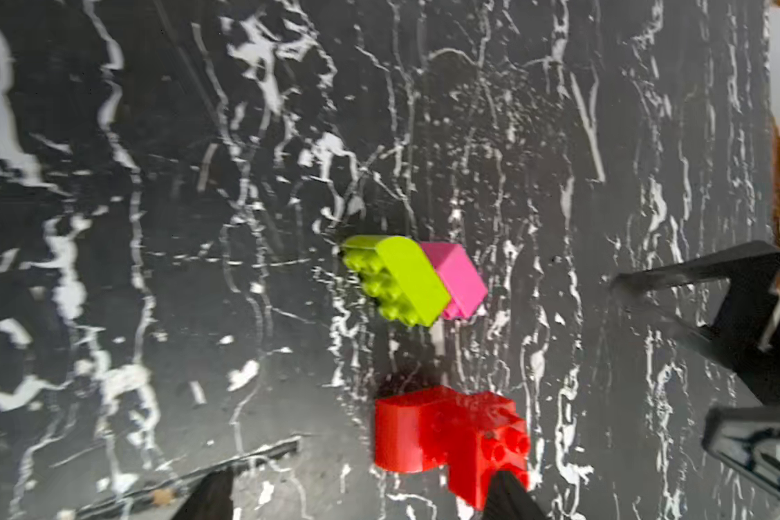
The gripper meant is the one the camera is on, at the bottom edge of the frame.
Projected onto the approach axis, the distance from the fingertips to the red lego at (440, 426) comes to 104 mm.
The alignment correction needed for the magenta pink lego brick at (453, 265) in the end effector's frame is 45 mm right and 27 mm down.
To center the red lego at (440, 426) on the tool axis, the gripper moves 39 mm right and 97 mm down.
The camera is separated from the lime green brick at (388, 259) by 209 mm.
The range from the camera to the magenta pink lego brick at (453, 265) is 228 mm.
